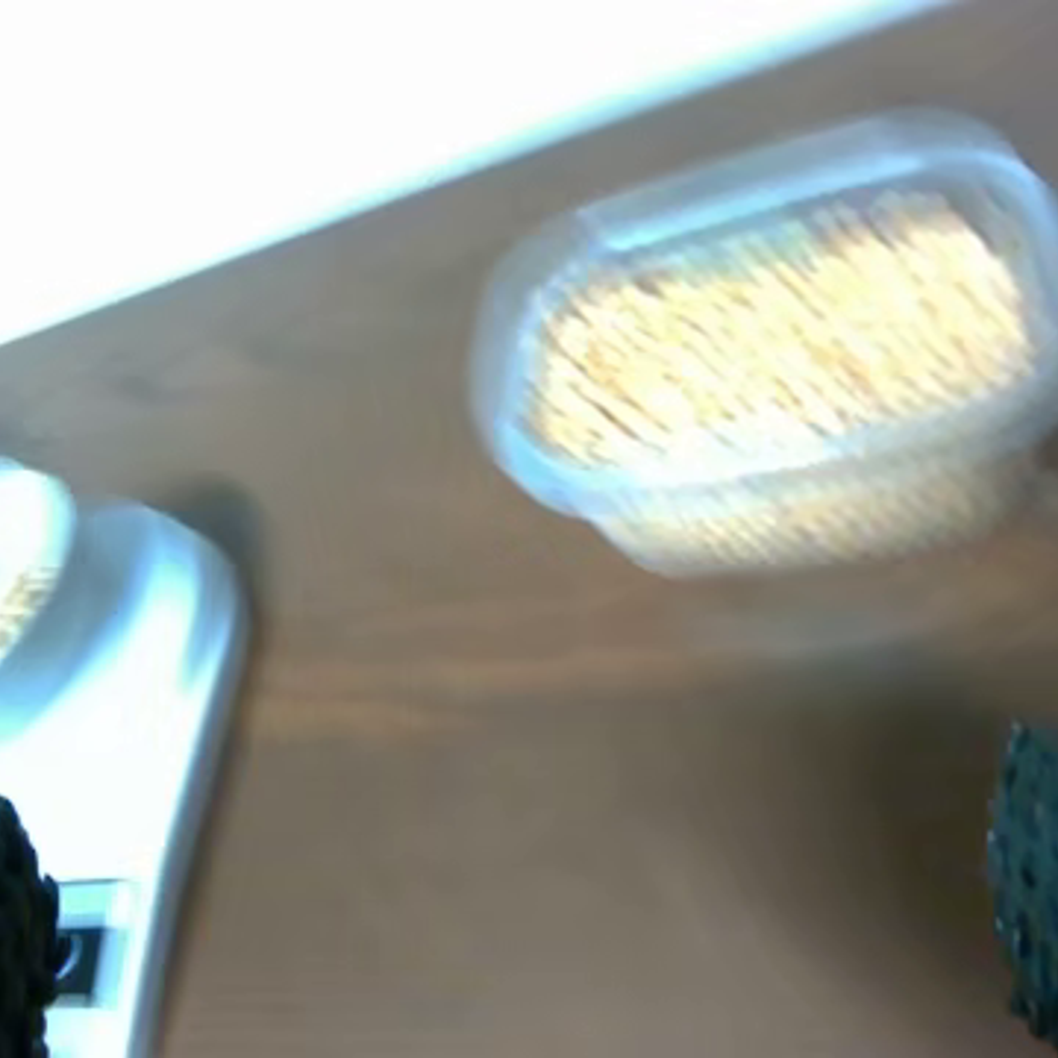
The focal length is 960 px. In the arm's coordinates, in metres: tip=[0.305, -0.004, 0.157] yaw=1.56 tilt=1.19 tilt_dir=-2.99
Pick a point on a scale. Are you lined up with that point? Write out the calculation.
Scale: at (104, 768)
Where the gripper would land if it went straight down: below the image
Offset right in the image ≈ -0.207 m
Offset up in the image ≈ 0.124 m
Image right, in the arm's axes = (cos(yaw), sin(yaw)) = (cos(1.56), sin(1.56)) = (0.011, 1.000)
Image up, in the arm's axes = (-sin(yaw), cos(yaw)) = (-1.000, 0.011)
Move = offset right × image right + offset up × image up = -0.207 × (0.011, 1.000) + 0.124 × (-1.000, 0.011) = (-0.126, -0.206) m
Goal = tip + move = (0.305, -0.004) + (-0.126, -0.206) = (0.179, -0.210) m
Distance to move = √((-0.126)² + (-0.206)²) = 0.241 m
Lined up (within 0.02 m)? 0.241 ≥ 0.02, so no
